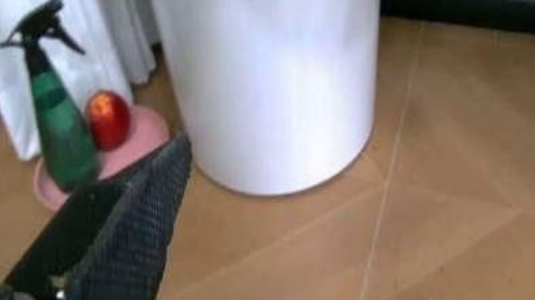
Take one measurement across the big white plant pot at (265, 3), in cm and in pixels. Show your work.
Physical size ~ 32.4 cm
Opposite edges: (153, 3), (378, 3)
Size in pixels = 378 - 153 = 225 px
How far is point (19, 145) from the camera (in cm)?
76.0
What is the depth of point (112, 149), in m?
0.780
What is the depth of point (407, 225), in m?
0.663
